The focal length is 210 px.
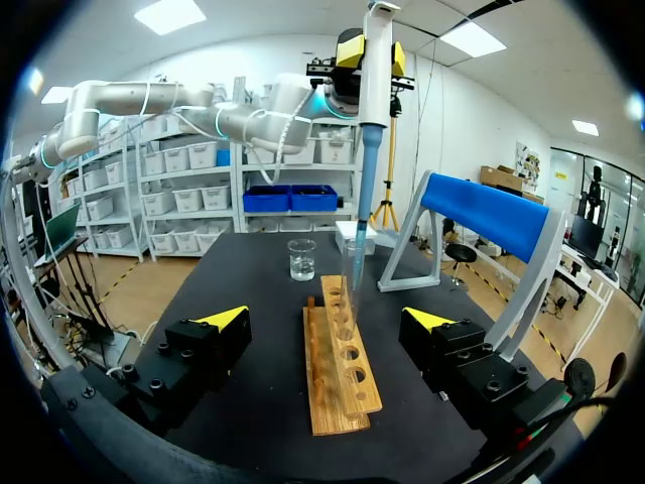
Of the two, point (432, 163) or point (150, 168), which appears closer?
point (150, 168)

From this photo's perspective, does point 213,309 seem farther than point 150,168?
No

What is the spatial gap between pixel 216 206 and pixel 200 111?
157.8 centimetres

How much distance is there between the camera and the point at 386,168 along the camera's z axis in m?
2.369

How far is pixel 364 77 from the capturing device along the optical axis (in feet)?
0.411

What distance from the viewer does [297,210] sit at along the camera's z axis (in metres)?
1.872

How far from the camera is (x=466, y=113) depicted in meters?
2.215

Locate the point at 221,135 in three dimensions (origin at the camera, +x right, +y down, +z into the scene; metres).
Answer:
(-0.263, -0.251, 0.440)

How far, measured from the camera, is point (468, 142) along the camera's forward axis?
93.96 inches

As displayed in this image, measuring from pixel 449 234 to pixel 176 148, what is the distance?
9.532 feet

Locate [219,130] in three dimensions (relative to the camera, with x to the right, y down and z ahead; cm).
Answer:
(-26.5, -26.0, 42.8)

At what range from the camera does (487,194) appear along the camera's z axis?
0.227 metres

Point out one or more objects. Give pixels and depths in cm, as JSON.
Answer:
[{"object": "rack", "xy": [332, 404], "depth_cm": 20.2}]

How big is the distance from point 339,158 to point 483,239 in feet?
7.339

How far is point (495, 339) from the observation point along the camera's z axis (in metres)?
0.162

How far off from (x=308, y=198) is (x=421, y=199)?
1515 mm

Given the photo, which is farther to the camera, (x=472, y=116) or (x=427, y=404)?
(x=472, y=116)

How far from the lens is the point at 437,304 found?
0.408 metres
